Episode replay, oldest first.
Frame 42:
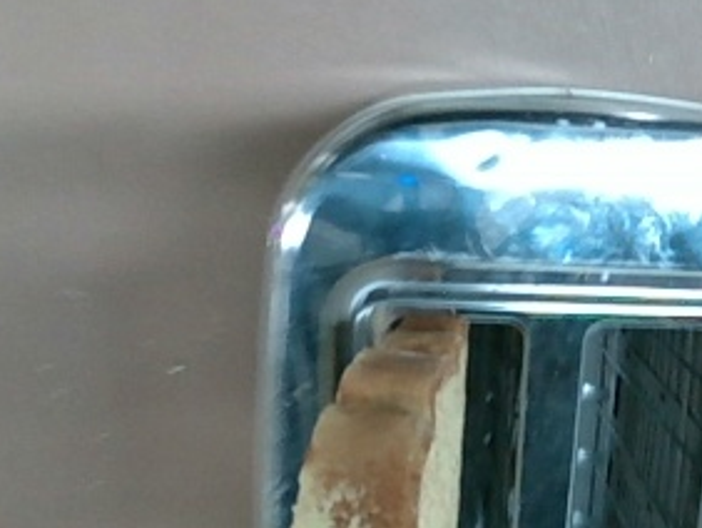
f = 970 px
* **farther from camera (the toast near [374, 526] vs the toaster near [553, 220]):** the toaster
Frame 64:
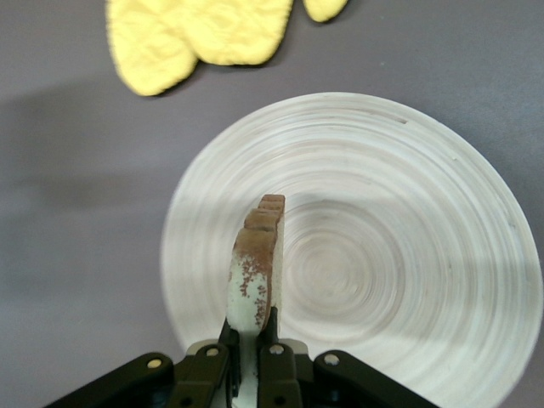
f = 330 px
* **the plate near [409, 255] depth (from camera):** 27.1 centimeters
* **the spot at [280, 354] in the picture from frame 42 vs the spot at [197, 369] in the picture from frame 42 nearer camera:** the spot at [280, 354] in the picture from frame 42
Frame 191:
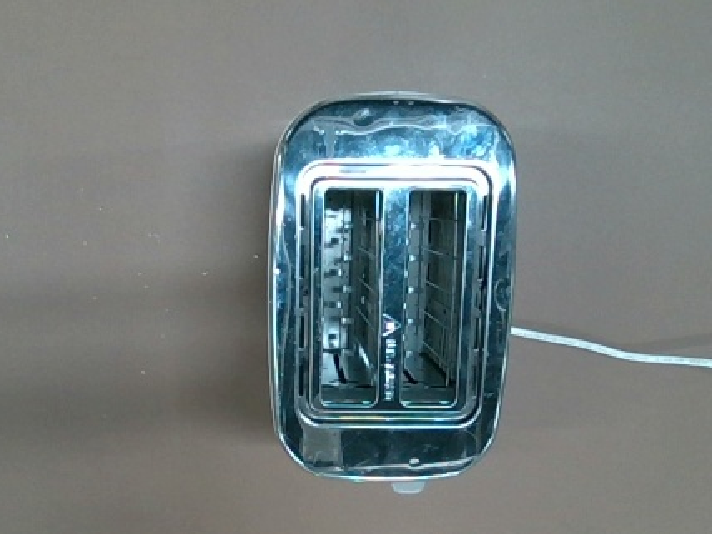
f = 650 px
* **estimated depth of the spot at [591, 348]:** 61.2 centimeters
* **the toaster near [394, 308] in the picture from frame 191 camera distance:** 41.3 centimeters
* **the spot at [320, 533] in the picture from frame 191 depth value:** 60.5 centimeters
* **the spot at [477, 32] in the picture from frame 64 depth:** 25.3 centimeters
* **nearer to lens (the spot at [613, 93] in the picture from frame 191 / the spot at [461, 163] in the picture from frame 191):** the spot at [461, 163] in the picture from frame 191
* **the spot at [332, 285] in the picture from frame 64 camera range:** 29.8 centimeters
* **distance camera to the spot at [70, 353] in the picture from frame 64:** 40.9 centimeters
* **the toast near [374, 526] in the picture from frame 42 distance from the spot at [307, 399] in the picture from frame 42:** 12.7 centimeters
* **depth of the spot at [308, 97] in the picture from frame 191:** 57.0 centimeters
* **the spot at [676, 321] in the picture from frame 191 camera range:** 61.8 centimeters
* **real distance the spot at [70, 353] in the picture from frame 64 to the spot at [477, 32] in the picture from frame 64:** 54.5 centimeters
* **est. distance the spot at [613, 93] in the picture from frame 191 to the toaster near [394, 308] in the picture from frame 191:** 32.0 centimeters
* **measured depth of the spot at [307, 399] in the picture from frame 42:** 25.1 centimeters
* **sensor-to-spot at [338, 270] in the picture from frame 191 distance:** 51.3 centimeters
